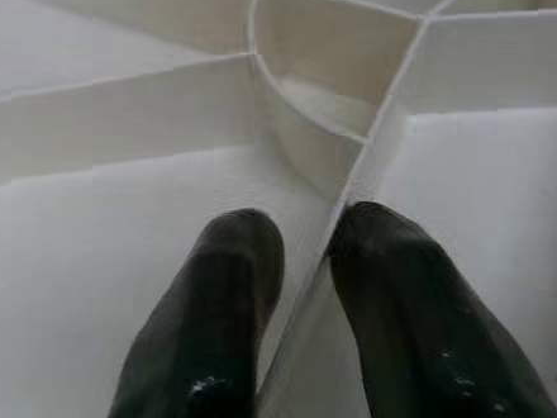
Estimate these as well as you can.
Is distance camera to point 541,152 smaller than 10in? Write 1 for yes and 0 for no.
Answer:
1
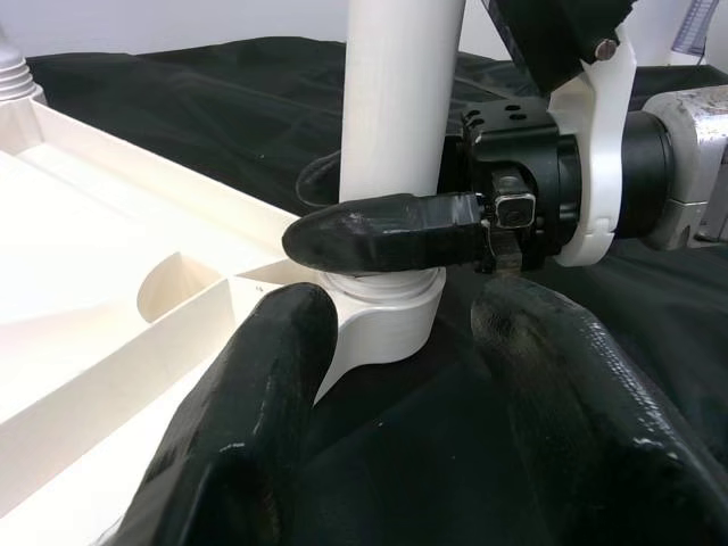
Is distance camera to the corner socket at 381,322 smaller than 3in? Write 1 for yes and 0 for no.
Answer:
0
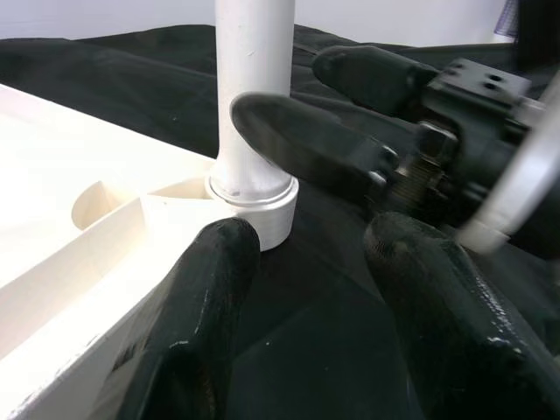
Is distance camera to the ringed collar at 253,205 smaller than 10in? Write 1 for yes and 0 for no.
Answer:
1
